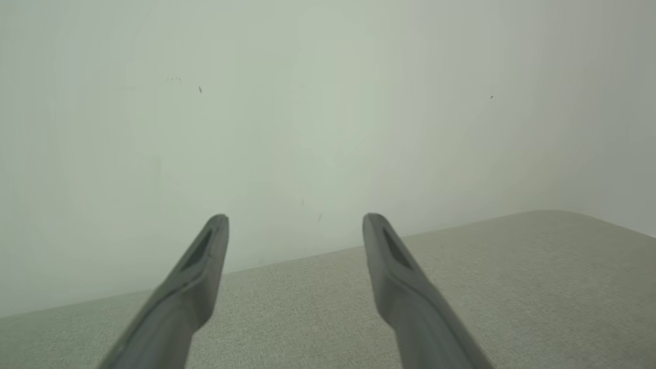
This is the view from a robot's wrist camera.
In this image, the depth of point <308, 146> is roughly 60 cm.
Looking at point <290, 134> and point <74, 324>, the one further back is point <290, 134>.
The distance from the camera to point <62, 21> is 43 cm.
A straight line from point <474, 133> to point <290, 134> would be 39 cm long.
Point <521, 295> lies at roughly 39 cm from the camera.
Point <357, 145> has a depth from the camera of 64 cm.
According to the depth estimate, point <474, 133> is 73 cm from the camera.
